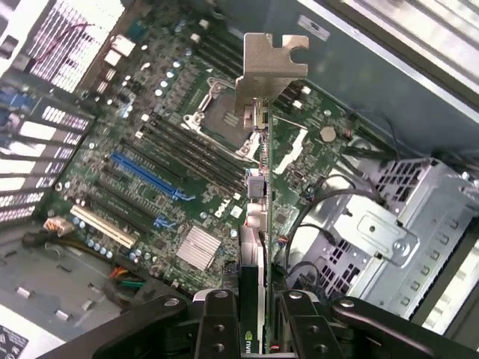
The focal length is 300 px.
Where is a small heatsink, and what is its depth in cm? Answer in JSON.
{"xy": [198, 247], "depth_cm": 36.8}
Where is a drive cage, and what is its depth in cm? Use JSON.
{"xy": [381, 224], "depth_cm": 30.1}
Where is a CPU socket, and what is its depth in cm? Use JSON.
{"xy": [217, 120], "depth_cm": 37.0}
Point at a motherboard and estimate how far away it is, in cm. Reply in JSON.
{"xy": [172, 149], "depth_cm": 37.0}
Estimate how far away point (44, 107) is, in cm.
27.0
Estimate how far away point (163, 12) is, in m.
0.366
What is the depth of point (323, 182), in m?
0.378
